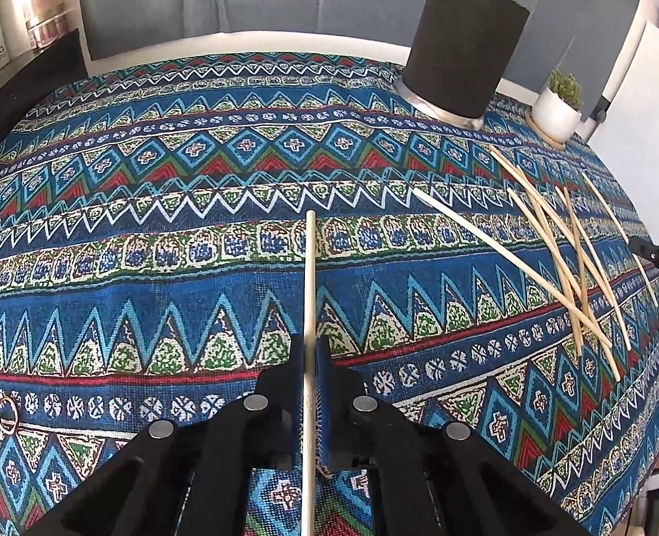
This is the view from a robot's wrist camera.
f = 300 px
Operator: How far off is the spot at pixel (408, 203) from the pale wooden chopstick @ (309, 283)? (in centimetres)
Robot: 9.8 cm
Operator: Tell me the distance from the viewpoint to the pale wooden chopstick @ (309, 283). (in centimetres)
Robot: 13.9 cm
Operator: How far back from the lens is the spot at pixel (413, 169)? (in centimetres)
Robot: 21.3 cm
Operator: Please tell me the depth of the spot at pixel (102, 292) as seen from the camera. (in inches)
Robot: 4.9 in
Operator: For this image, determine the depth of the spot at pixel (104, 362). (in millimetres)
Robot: 106 mm
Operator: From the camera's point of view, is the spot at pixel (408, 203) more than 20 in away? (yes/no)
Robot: No
